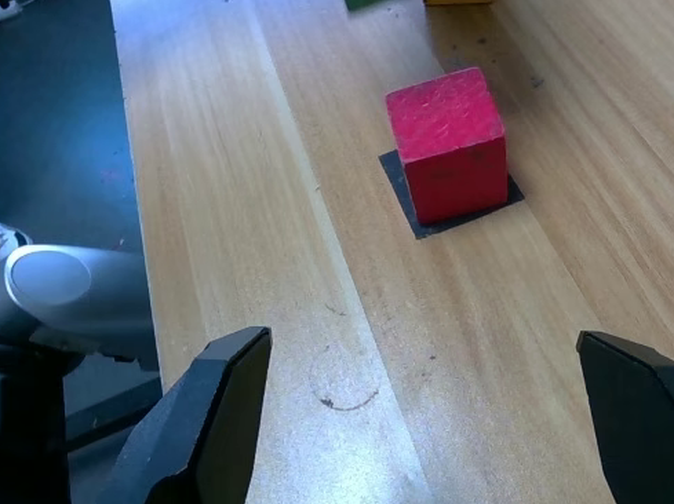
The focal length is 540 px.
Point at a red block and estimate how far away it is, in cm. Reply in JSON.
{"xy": [447, 126], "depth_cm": 20.2}
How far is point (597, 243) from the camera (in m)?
0.21
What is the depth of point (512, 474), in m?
0.17
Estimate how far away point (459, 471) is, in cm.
17.9
